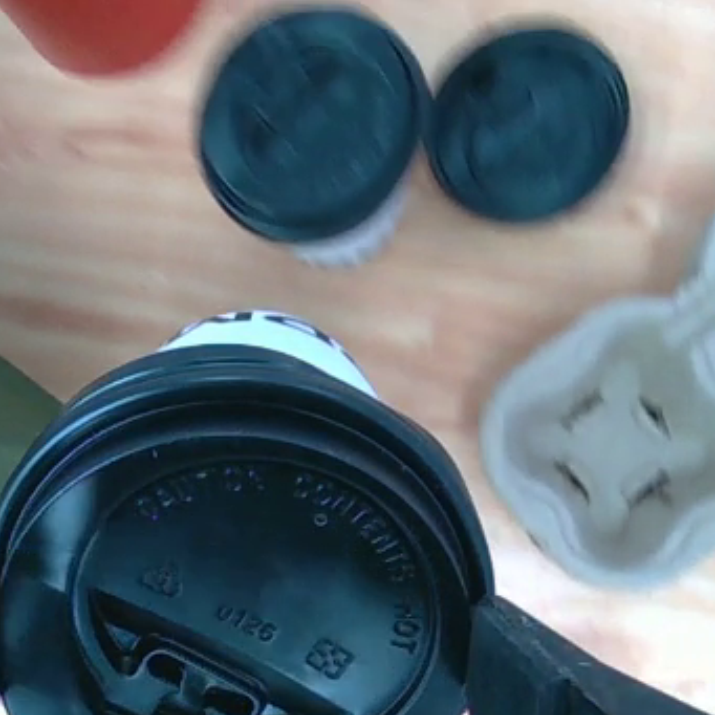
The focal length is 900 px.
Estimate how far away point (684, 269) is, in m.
0.42
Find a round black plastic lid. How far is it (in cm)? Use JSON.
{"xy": [317, 105], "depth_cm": 33.3}
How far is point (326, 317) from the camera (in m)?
0.45
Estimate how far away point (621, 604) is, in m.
0.43
